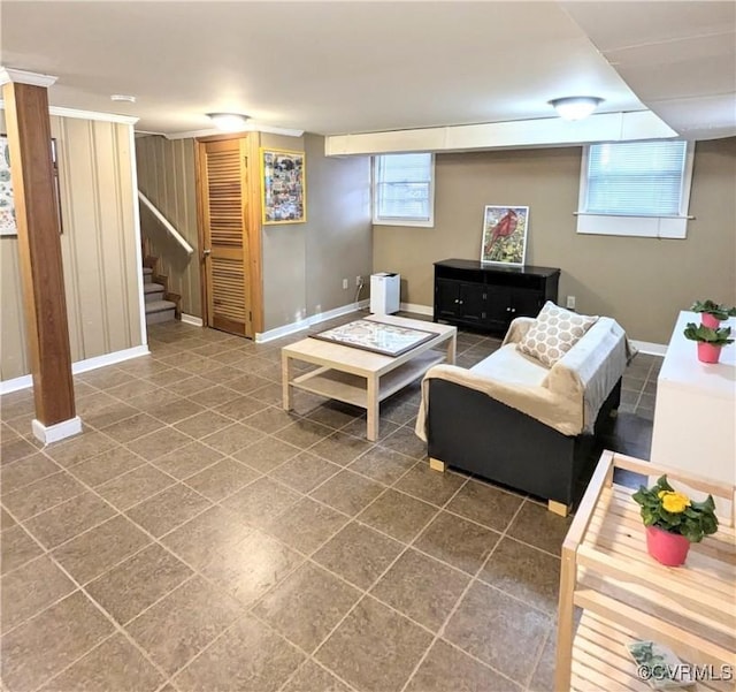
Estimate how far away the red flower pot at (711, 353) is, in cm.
233.4
